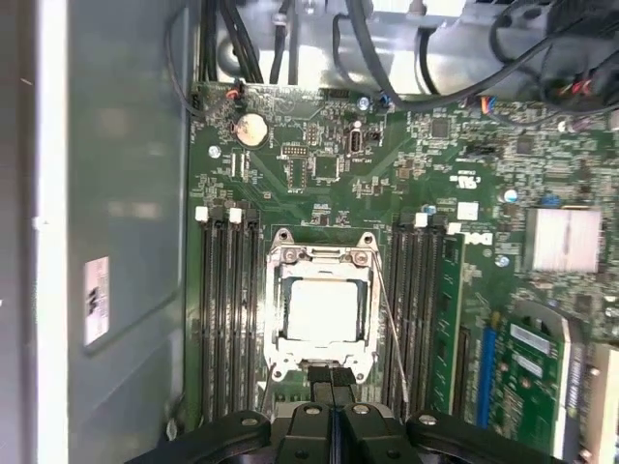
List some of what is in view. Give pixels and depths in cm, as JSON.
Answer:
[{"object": "cpu", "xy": [323, 311], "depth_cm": 25.2}]

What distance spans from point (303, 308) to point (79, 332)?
14.2 centimetres

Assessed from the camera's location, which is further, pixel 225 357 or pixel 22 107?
pixel 225 357

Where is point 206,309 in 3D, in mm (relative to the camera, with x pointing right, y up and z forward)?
(-69, -49, 255)

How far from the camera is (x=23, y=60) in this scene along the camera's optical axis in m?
0.098

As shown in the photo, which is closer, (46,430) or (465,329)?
(46,430)

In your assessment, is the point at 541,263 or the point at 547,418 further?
the point at 541,263

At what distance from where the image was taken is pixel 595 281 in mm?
266

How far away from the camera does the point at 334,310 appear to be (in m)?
0.252

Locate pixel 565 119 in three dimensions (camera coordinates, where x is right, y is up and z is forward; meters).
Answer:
(0.174, 0.080, 0.257)

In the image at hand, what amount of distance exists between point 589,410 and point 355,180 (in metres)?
0.235

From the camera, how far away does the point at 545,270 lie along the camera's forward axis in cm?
26.2

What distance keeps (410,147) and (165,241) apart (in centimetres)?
16.6

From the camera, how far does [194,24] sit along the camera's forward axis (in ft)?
0.820

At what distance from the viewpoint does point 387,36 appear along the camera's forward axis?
26.1 centimetres

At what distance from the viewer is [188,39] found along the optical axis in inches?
9.44

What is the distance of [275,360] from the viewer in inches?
10.20

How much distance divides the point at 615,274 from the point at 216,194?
0.283m
